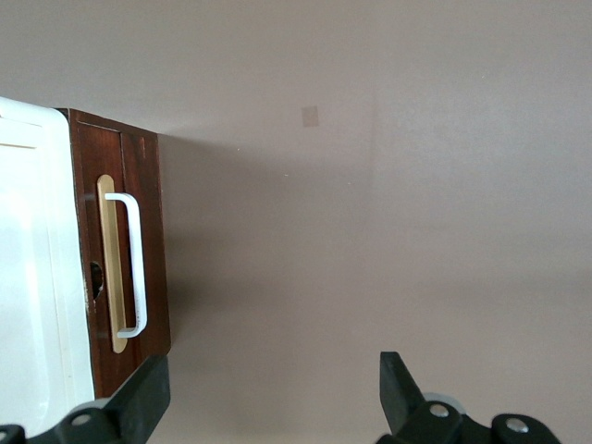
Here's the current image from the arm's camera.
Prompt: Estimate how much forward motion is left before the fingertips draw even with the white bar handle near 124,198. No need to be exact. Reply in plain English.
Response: About 243 mm along the axis.

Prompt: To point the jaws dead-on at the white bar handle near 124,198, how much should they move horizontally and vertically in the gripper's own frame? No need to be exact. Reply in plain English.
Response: Move 179 mm left and 45 mm up to align with the white bar handle near 124,198.

